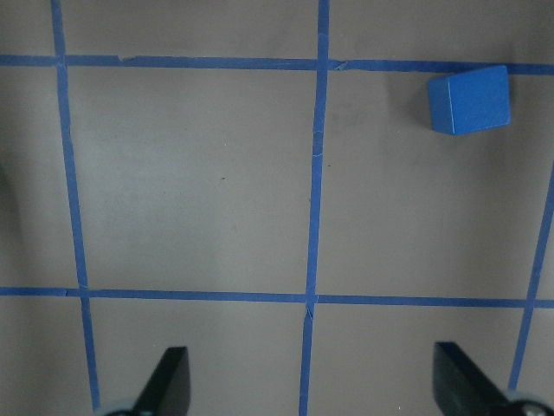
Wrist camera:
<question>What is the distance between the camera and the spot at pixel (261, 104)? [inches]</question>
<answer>15.1 in</answer>
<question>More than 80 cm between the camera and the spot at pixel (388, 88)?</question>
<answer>Nope</answer>
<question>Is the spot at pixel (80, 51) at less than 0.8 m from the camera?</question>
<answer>Yep</answer>
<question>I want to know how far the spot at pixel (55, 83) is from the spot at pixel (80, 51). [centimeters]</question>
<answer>3.9 cm</answer>
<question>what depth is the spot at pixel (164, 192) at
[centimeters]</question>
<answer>40.7 cm</answer>
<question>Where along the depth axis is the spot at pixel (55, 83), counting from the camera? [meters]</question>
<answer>0.381 m</answer>
